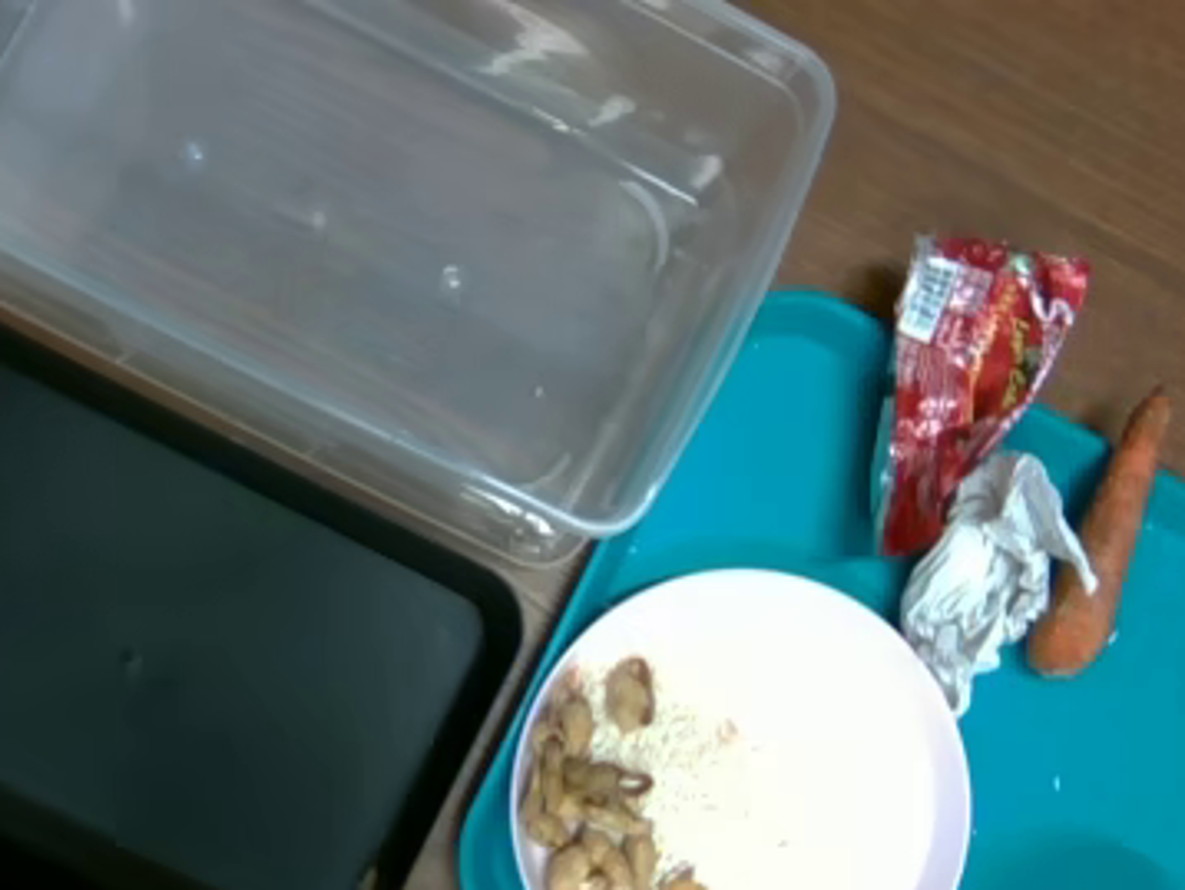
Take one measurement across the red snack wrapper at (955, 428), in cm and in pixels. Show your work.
Real size ≈ 12.3 cm
Edge pixels: (923, 547), (1006, 247)
Size in the image = √((1006 − 923)² + (547 − 247)²) = 311 px
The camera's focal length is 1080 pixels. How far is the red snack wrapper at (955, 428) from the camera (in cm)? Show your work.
Depth = focal length × real size / size in the image = 1080 × 12.3 / 311 = 42.7 cm
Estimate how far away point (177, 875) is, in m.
0.427
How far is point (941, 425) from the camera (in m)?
0.428
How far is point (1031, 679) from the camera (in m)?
0.457
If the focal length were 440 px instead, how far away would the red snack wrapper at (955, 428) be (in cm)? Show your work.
Depth = focal length × real size / size in the image = 440 × 12.3 / 311 = 17.4 cm
